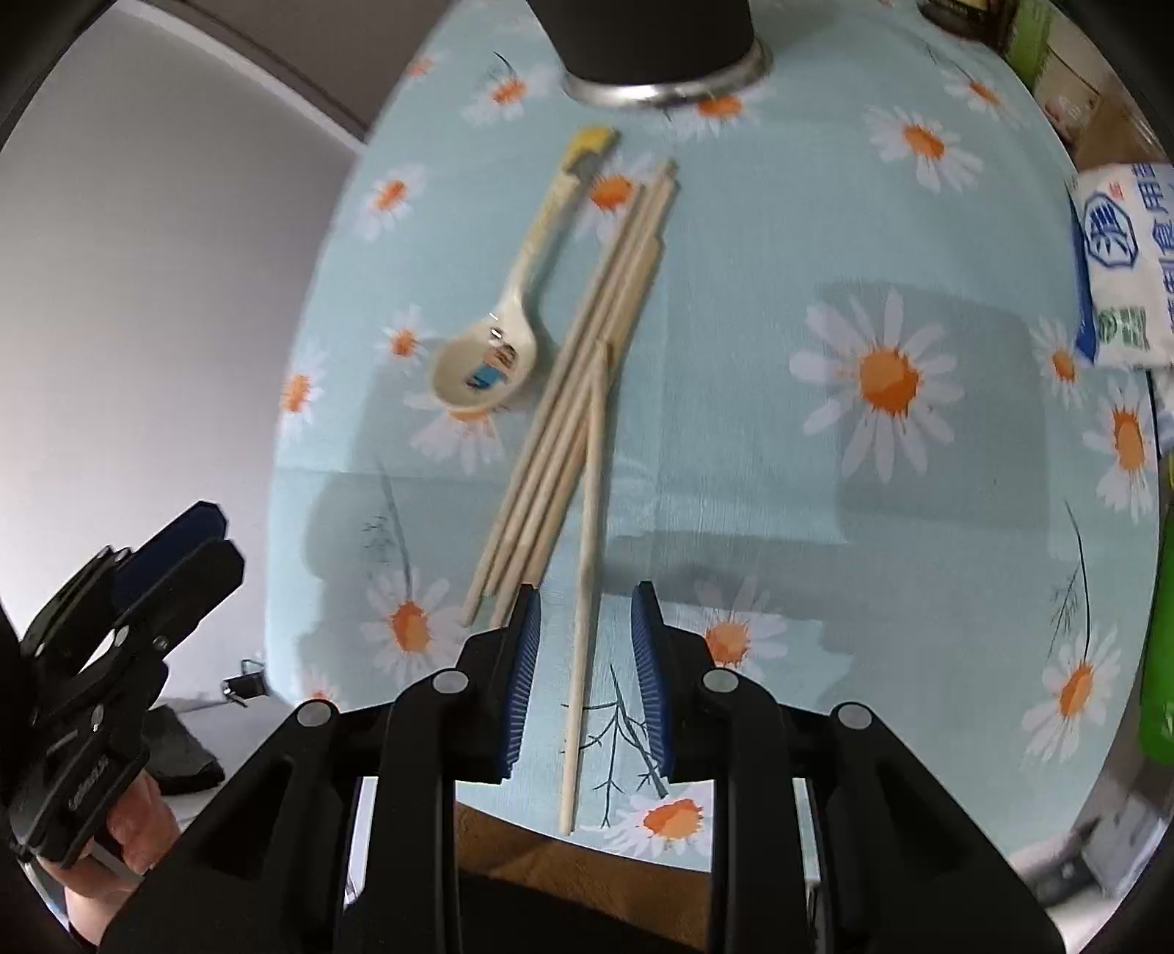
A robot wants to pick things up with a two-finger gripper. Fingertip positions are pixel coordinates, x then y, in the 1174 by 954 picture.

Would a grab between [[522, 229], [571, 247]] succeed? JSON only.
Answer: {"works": true}

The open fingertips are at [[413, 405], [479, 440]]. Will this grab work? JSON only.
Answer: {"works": false, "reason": "slips"}

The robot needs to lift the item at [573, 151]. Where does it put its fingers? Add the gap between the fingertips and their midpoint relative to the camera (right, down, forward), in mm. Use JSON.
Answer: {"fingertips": [[514, 242], [569, 254]], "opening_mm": 30, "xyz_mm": [-17, -100, 170]}

